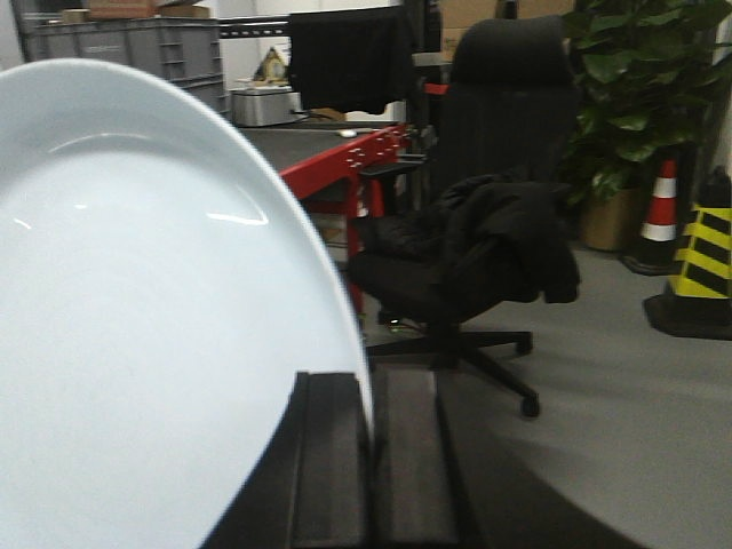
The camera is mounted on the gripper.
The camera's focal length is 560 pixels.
[request] What's the camera depth reading for the large white plate at (x=149, y=333) in cm? Number only.
[reply] 16.6
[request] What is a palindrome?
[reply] It is a word or phrase that reads the same forwards and backwards.
[request] Along the viewing direction, how far away is the spot at pixel (x=472, y=525) in cm? Number only.
[reply] 7.2
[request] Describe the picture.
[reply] A gripper is up against a large white plate in a workshop-like room, with a black office chair, a red-framed workbench, a leafy plant and safety cones behind it.
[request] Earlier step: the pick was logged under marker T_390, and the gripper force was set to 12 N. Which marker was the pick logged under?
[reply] T_390
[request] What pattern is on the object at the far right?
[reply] It has yellow and black diagonal stripes.
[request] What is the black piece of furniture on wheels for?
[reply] Sitting on
